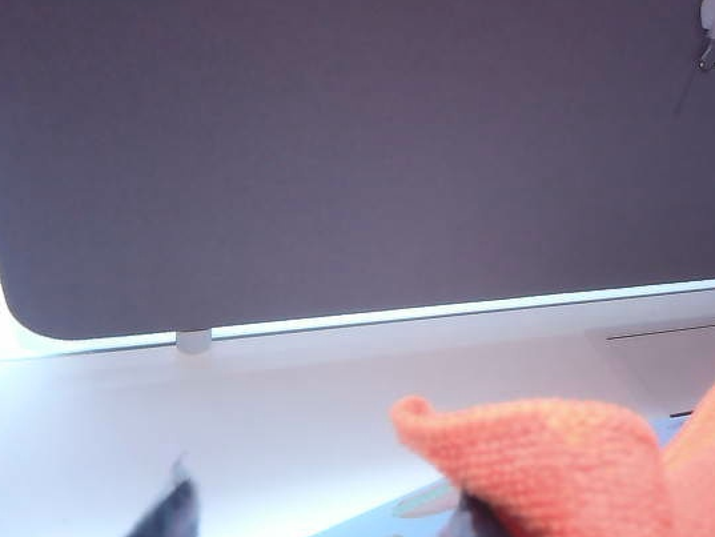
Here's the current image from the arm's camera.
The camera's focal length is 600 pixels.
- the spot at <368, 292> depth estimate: 42 centimeters
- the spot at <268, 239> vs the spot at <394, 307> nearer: the spot at <268, 239>
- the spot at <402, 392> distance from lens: 41 centimeters
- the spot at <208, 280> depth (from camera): 38 centimeters
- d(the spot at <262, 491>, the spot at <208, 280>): 13 centimeters
